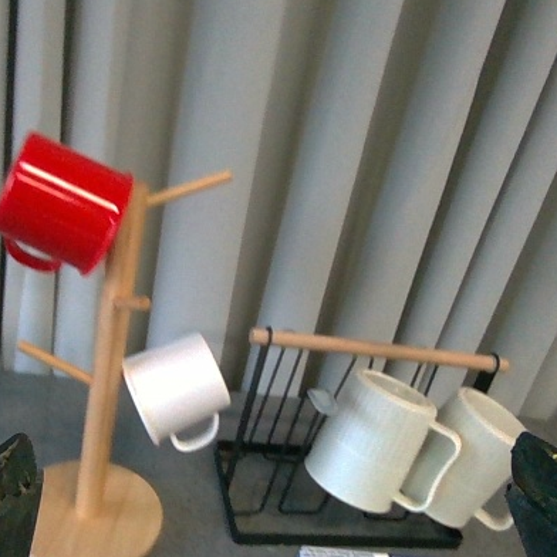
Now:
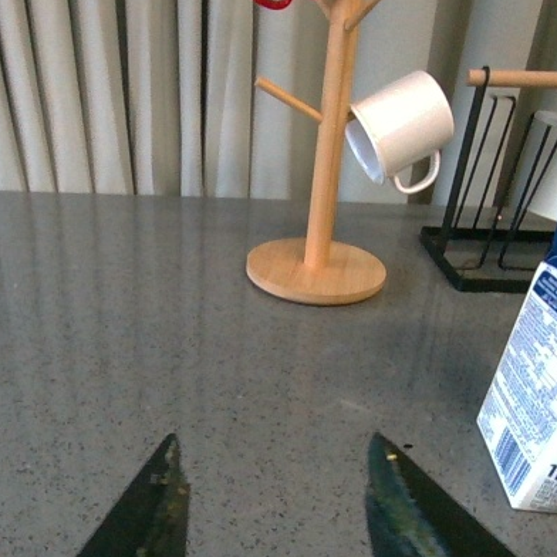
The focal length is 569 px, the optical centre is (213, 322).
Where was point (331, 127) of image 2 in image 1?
[102, 390]
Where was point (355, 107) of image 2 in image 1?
[127, 371]
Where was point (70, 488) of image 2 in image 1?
out of view
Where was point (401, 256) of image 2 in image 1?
[189, 482]
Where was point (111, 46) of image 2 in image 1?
out of view
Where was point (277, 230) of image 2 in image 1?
[68, 433]
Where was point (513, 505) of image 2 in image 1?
out of view
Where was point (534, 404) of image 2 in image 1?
out of view
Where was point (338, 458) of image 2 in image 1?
out of view
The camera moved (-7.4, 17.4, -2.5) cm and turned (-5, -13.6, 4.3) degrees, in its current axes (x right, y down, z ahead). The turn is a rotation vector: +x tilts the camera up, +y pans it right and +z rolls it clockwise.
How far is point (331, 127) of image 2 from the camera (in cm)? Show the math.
In image 1: (102, 390)
Lens distortion: small
Corrected for the turn = (102, 390) rotated by (5, 13.6, -4.3) degrees = (242, 342)
Shift in y = 342 - 127 = 215 px
Pixels from centre = 342 - 322 = 20 px
Depth = (focal length · move down - pixels from centre · move ahead) / shift = (569 · 17.4 - 20 · (-2.5)) / 215 = (9900.6 - (-50)) / 215 = 9950.6 / 215 = 46.3 cm
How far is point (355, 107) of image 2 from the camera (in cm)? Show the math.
In image 1: (127, 371)
Lens distortion: small
Corrected for the turn = (127, 371) rotated by (5, 13.6, -4.3) degrees = (265, 322)
Shift in y = 322 - 107 = 215 px
Pixels from centre = 322 - 322 = 0 px
Depth = (focal length · move down - pixels from centre · move ahead) / shift = (569 · 17.4 - 0 · (-2.5)) / 215 = (9900.6 - 0) / 215 = 9900.6 / 215 = 46.0 cm
